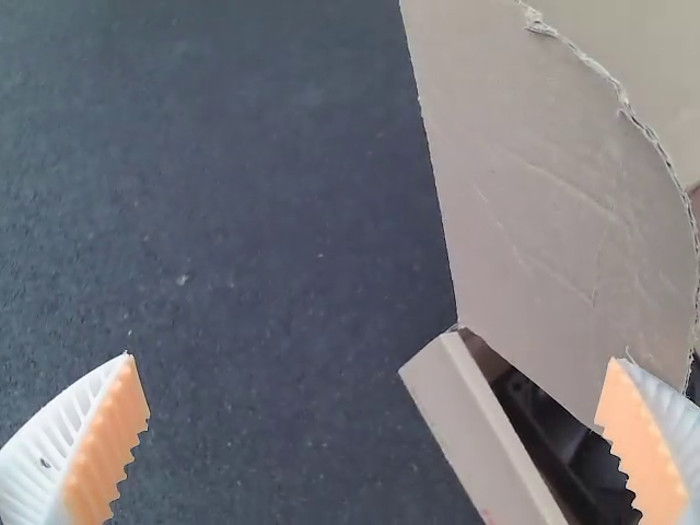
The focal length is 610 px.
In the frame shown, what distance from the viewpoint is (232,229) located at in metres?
0.280

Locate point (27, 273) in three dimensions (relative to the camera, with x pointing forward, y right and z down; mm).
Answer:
(257, -177, 0)

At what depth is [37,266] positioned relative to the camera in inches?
10.20

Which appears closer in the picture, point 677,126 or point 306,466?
point 677,126

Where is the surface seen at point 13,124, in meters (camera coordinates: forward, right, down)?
(0.280, -0.213, -0.087)

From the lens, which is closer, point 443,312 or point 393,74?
point 443,312

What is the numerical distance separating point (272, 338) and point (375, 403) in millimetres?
54

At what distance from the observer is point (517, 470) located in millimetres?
180

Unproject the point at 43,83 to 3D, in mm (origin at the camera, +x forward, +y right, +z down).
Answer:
(290, -200, -113)

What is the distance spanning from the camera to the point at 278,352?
0.870 ft

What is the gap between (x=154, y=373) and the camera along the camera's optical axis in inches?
9.99

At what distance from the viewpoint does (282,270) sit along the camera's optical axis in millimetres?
277

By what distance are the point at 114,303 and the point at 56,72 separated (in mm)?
155

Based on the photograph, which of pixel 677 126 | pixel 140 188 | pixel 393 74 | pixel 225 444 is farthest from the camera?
pixel 393 74

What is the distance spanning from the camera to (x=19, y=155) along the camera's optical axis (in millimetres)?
275

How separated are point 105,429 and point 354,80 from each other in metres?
0.255

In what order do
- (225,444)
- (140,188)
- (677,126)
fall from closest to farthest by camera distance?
(677,126) → (225,444) → (140,188)

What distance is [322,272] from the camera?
0.279m

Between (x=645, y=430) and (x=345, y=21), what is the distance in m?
0.296

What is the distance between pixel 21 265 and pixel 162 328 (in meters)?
0.089

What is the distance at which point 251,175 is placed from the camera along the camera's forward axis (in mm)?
289

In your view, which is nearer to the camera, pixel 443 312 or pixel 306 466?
pixel 306 466
